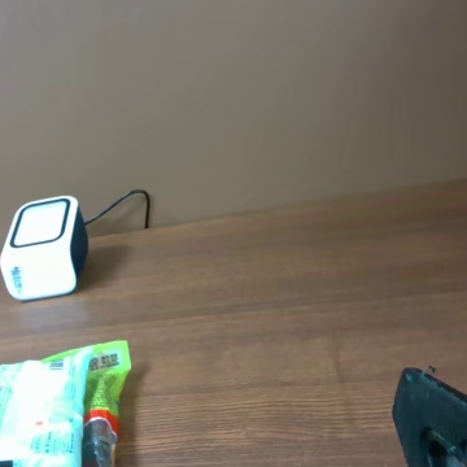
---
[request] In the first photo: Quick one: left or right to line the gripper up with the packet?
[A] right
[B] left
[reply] [B] left
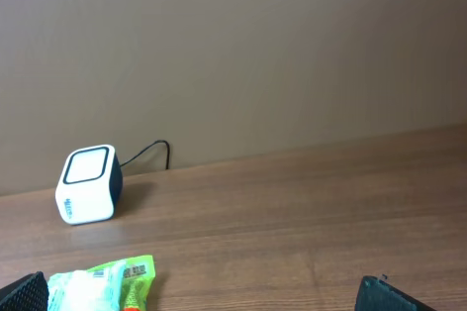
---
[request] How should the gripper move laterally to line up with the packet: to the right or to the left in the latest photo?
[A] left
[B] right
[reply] [A] left
